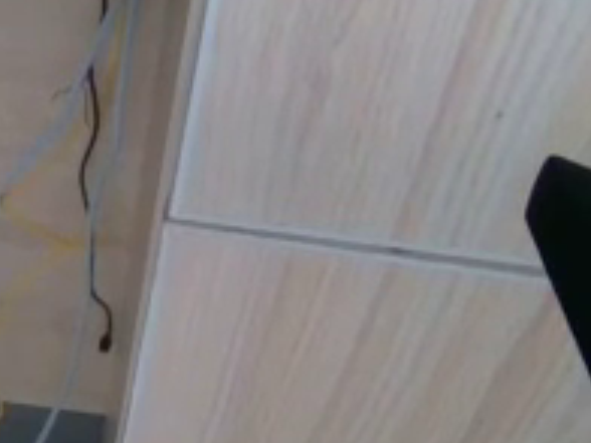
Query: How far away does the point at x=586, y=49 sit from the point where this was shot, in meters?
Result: It's roughly 0.323 m from the lens.
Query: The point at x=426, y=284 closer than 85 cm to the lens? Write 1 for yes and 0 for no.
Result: 1
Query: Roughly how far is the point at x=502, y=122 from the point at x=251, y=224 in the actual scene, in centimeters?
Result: About 9.2 cm apart.
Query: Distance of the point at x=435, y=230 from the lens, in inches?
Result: The depth is 14.7 in.
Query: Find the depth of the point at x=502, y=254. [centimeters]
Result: The depth is 38.2 cm.
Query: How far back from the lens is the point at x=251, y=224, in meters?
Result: The point at x=251, y=224 sits about 0.368 m away.
